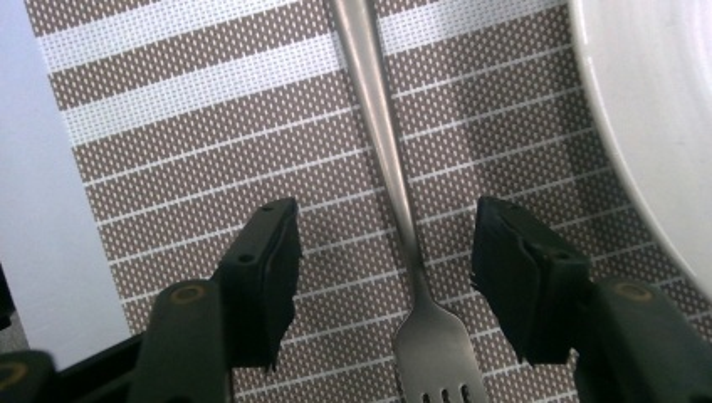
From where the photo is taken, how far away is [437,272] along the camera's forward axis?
11.1cm

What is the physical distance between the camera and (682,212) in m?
0.076

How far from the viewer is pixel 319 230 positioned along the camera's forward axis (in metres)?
0.110

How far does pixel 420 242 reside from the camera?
11.0 cm

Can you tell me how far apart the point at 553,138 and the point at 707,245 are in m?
0.045

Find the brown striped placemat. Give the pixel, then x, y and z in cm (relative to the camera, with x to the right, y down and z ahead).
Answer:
(209, 126), at (-4.3, -2.3, 10.8)

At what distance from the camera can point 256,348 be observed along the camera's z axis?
6.9 centimetres

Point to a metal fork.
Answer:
(395,193)

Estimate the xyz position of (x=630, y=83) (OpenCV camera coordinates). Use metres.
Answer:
(0.058, -0.025, 0.076)

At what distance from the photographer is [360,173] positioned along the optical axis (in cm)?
10.9

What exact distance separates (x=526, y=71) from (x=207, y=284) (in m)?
0.102

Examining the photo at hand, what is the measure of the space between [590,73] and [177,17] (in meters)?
0.109

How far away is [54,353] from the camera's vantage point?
0.116 meters

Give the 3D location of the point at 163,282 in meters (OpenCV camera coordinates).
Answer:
(-0.059, 0.025, 0.112)

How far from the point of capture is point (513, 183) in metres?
0.109

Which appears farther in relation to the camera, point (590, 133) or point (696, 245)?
point (590, 133)

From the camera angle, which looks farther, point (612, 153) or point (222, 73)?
point (222, 73)

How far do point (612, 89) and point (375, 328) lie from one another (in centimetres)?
8.7
